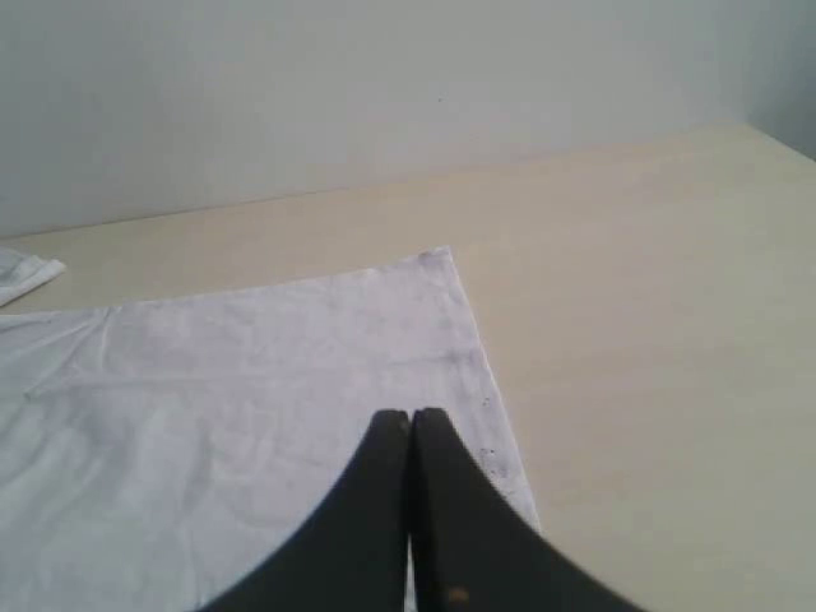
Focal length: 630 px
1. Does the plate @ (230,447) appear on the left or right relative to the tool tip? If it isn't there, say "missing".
missing
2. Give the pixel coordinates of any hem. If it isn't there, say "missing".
(467,319)
